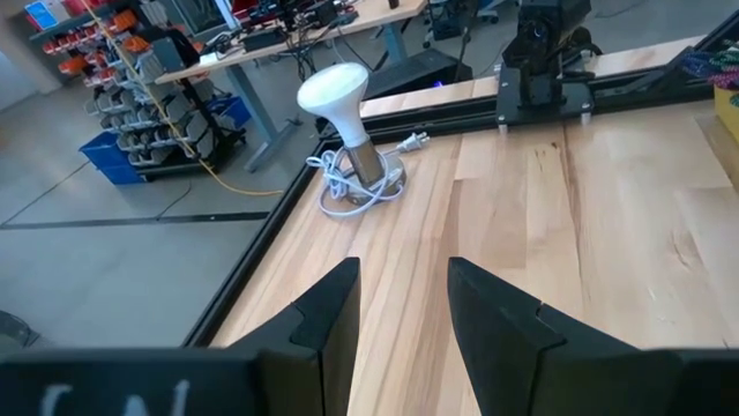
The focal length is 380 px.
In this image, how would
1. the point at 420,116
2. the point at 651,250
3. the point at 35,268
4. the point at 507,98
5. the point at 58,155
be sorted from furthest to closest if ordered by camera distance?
the point at 58,155
the point at 35,268
the point at 420,116
the point at 507,98
the point at 651,250

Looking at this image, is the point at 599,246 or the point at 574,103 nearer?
the point at 599,246

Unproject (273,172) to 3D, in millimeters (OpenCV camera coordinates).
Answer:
(-708, -275, 2665)

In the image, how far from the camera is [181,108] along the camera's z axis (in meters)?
2.701

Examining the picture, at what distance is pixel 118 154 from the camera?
3205 mm

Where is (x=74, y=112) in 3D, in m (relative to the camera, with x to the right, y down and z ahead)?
(-4.325, -1.432, 5.369)

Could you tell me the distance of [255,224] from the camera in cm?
223.5

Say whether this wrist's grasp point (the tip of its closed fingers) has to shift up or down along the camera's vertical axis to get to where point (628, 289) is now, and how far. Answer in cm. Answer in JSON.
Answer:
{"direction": "down", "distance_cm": 4.8}

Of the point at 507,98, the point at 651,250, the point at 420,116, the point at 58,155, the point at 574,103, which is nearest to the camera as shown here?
the point at 651,250

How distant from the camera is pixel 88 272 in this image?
246.9 centimetres

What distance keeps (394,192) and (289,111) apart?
2989 millimetres

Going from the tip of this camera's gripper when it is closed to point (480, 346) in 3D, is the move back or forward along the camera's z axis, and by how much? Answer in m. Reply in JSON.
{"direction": "back", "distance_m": 0.027}

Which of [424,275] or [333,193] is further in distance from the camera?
[333,193]

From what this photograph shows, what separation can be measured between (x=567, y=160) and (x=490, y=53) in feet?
9.100

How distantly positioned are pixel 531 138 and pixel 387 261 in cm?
27.2

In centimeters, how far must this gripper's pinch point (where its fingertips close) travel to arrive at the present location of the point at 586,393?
6.3

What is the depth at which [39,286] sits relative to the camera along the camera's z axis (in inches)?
99.64

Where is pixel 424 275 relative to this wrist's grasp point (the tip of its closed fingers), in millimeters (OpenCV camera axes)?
(46, 50, 294)

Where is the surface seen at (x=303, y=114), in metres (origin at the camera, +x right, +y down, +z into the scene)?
(-0.592, -0.823, 3.192)

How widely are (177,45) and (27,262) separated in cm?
213.6

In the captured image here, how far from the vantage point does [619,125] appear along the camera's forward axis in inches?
18.81

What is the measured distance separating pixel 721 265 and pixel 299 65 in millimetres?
1902

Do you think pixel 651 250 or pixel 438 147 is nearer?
pixel 651 250

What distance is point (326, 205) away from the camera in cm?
56.2

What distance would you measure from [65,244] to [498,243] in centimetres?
358.2

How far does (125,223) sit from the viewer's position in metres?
2.829

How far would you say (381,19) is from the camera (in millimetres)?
1625
